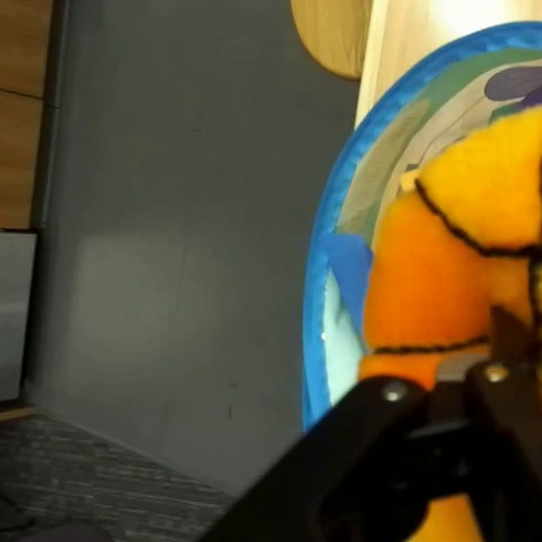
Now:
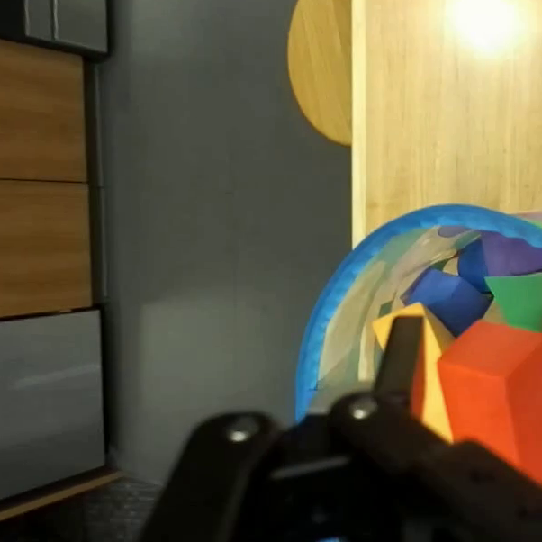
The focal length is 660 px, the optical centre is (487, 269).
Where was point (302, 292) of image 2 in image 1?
[258, 241]
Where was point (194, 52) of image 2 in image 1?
out of view
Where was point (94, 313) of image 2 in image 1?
[30, 237]
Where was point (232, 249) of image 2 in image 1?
[190, 189]
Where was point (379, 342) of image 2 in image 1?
[403, 192]
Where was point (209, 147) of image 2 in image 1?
[180, 80]
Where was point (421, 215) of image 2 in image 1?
[486, 36]
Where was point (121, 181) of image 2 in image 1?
[80, 103]
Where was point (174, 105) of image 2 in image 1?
[149, 32]
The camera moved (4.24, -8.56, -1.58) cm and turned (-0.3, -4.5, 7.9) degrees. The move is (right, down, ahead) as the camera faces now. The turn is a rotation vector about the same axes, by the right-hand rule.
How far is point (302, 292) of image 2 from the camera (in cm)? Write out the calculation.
Same point in image 1: (258, 241)
Lens distortion: small
Without the rotation = (258, 241) rotated by (0.3, 4.5, -7.9) degrees = (313, 266)
Disparity in y = 266 - 292 = -26 px
Pixels from centre = 266 - 269 = -3 px
Depth = (focal length · move down - pixels from centre · move ahead) / disparity = (660 · (-8.56) - (-3) · (-1.58)) / (-26) = (-5649.6 - 4.74) / (-26) = -5654.34 / (-26) = 217.5 cm
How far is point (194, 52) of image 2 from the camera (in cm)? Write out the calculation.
Same point in image 1: out of view, so can't triangulate
Depth by eye ≈ 237.5 cm
